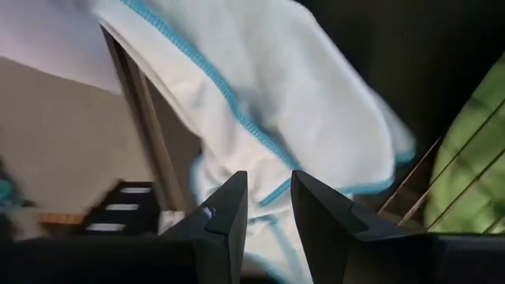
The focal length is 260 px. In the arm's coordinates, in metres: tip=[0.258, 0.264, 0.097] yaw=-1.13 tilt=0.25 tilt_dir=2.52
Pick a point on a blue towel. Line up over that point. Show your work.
Blue towel: at (288, 102)
Going straight down, the gripper lands at: (292, 118)
Offset right in the image ≈ -0.002 m
Offset up in the image ≈ 0.011 m
Image right, in the arm's axes = (cos(yaw), sin(yaw)) = (cos(-1.13), sin(-1.13)) = (0.427, -0.904)
Image up, in the arm's axes = (-sin(yaw), cos(yaw)) = (0.904, 0.427)
Move = offset right × image right + offset up × image up = -0.002 × (0.427, -0.904) + 0.011 × (0.904, 0.427) = (0.009, 0.007) m
Target = tip + move = (0.258, 0.264) + (0.009, 0.007) = (0.267, 0.271) m
Length of the move = √(0.009² + 0.007²) = 0.011 m
Lined up to begin with (within 0.02 m)? 0.011 < 0.02, so yes
